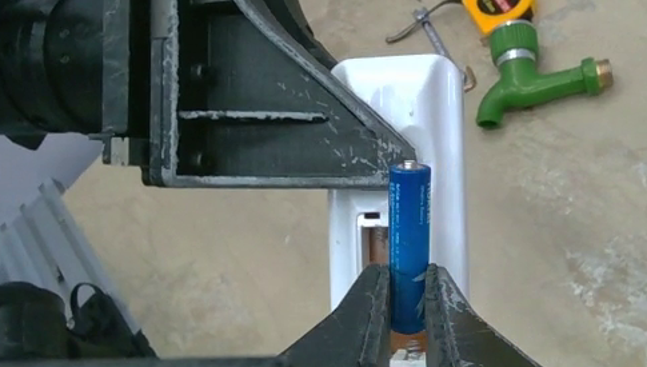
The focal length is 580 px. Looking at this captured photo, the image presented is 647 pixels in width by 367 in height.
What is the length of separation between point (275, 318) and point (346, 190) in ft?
0.95

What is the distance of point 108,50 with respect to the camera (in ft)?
0.67

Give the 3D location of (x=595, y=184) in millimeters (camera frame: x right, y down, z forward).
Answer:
(190, 1, 381)

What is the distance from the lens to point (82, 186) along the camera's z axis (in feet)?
2.23

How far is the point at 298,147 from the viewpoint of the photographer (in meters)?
0.20

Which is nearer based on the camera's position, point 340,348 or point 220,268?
point 340,348

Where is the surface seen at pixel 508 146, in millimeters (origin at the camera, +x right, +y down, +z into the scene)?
(143, -29, 430)

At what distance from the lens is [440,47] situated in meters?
0.51

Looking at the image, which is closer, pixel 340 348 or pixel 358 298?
pixel 340 348

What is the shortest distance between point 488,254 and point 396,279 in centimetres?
28.4

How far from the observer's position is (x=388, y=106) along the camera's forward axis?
194 mm

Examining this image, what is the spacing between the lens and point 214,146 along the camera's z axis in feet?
0.68

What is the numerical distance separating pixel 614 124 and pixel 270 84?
0.980 feet

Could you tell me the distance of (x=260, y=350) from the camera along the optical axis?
0.46 meters

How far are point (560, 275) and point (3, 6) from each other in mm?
330

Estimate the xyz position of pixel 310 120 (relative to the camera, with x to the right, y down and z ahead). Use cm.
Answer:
(-0.4, -2.1, 19.4)

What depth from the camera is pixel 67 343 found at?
463 millimetres

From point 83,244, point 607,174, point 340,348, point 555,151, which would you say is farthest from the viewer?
point 83,244

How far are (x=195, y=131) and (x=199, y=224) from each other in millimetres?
365

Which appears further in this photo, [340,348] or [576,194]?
[576,194]

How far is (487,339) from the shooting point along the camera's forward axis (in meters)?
0.09

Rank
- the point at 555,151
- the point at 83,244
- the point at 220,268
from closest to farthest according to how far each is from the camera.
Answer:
1. the point at 555,151
2. the point at 220,268
3. the point at 83,244

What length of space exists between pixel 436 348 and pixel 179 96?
0.14m
